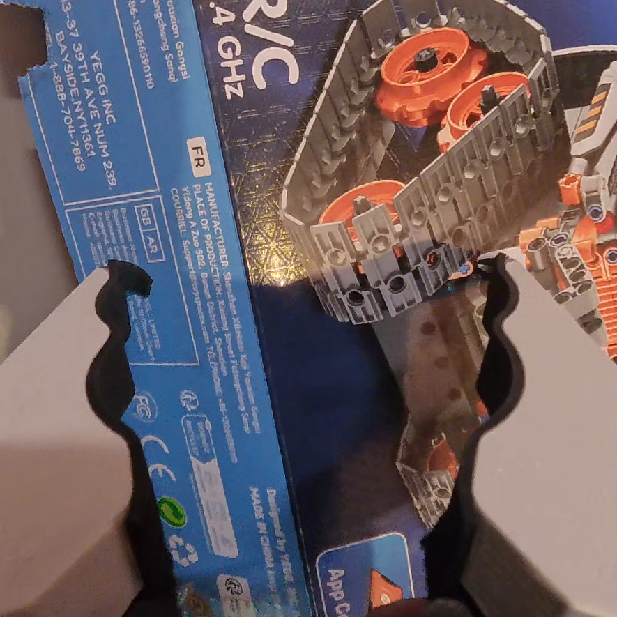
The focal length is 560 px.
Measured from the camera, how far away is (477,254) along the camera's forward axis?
0.143 meters

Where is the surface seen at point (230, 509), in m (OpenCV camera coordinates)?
(-0.021, 0.056, 0.155)

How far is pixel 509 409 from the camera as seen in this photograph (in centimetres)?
8.9

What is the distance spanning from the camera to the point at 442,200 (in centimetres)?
13.8

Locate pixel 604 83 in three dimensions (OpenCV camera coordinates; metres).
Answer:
(0.074, -0.055, 0.140)

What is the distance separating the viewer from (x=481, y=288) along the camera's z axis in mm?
145

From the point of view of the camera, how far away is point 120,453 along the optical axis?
0.078 metres

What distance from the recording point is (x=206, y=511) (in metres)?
0.157

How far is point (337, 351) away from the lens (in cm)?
14.2

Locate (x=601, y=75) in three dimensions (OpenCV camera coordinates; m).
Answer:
(0.072, -0.057, 0.139)

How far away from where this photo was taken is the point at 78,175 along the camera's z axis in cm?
14.2

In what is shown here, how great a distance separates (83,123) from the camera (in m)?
0.137
